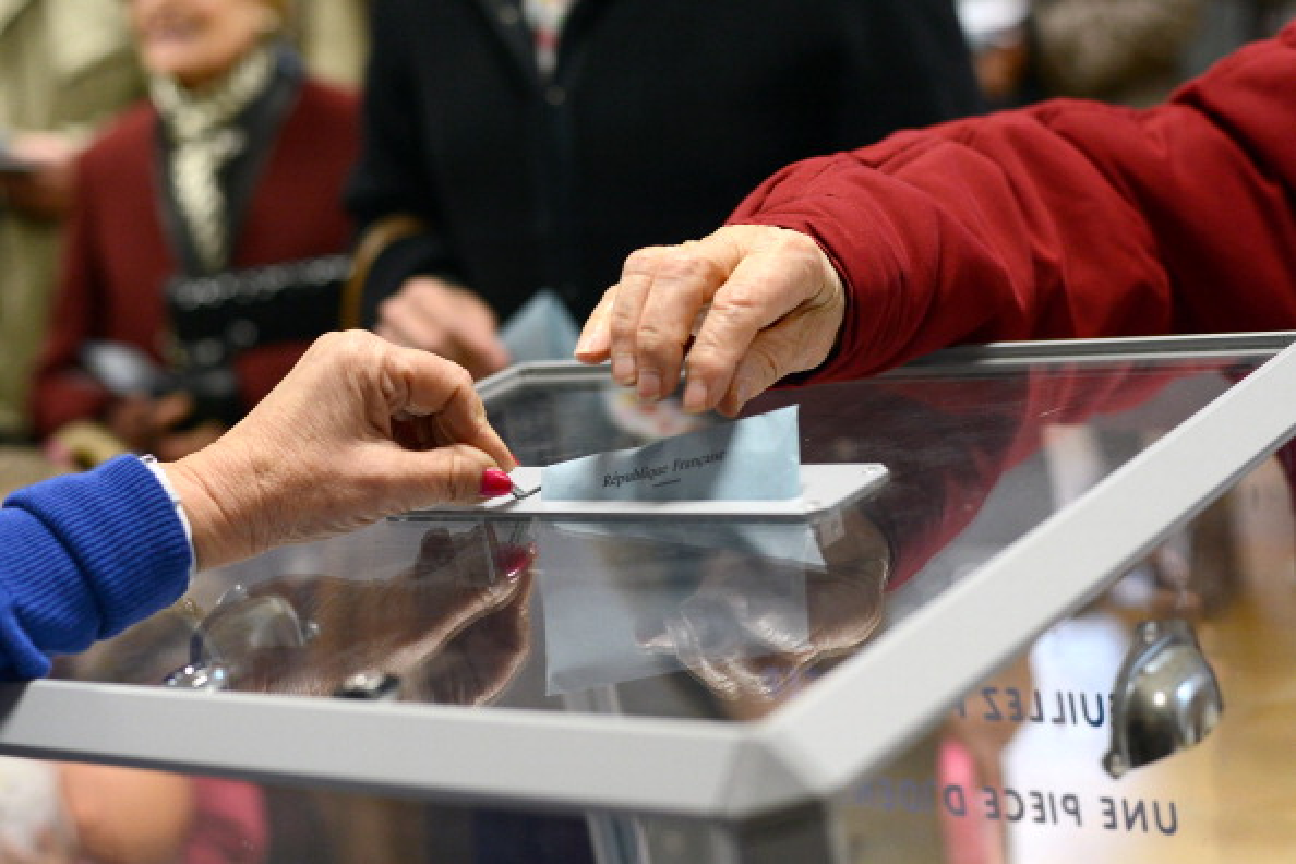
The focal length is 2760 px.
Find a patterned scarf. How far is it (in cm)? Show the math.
Pixel: (208, 147)
Edge pixels: (204, 269), (252, 51)
Span in the image = √((252 - 204)² + (269 - 51)²) = 223 px
Real span ≈ 35.5 cm
Depth = focal length · real span / span in the image = 2760 · 35.5 / 223 = 439.4 cm
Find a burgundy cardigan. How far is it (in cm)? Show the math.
Pixel: (145, 252)
Edge pixels: (36, 374), (354, 116)
Span in the image = √((354 - 36)² + (374 - 116)²) = 409 px
Real span ≈ 65.9 cm
Depth = focal length · real span / span in the image = 2760 · 65.9 / 409 = 444.7 cm
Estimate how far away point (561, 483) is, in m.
1.999
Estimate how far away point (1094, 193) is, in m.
2.456
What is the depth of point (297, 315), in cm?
385.8
